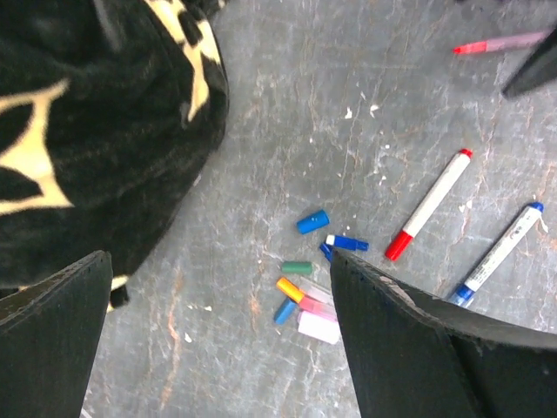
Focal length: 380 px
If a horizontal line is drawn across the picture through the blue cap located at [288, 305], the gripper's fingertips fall above it.
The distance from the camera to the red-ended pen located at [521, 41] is 33.3cm.
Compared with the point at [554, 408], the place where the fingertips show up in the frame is higher.
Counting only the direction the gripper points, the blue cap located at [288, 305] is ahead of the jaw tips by 9.4cm.
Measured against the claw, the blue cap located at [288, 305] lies right.
